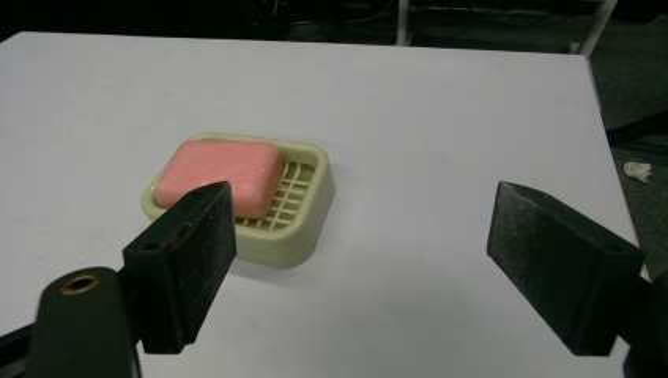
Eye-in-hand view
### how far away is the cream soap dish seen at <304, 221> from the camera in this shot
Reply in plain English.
About 21.1cm from the camera.

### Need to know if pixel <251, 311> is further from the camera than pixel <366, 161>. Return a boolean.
False

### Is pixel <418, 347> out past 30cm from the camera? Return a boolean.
False

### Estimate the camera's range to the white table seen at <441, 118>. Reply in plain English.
The white table seen at <441, 118> sits about 30.1cm away.

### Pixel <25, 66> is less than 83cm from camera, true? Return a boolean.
True

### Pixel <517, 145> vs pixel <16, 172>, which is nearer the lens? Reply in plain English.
That would be pixel <517, 145>.

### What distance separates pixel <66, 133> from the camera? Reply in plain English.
Estimated at 34.9cm.

